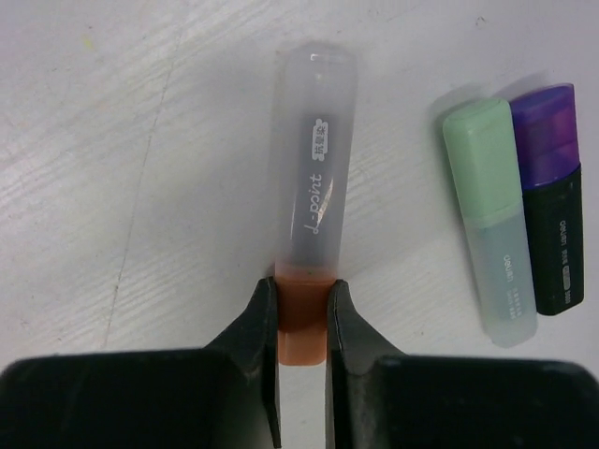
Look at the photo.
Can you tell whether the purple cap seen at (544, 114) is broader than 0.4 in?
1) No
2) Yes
2)
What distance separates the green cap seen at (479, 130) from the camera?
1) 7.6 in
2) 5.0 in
2)
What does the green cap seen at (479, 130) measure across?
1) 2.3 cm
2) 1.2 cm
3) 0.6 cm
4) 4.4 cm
1)
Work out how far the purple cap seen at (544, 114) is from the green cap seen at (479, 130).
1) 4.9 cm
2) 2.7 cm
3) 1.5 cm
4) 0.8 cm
2)
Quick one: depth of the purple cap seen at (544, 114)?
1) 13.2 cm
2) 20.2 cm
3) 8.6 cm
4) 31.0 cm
1)
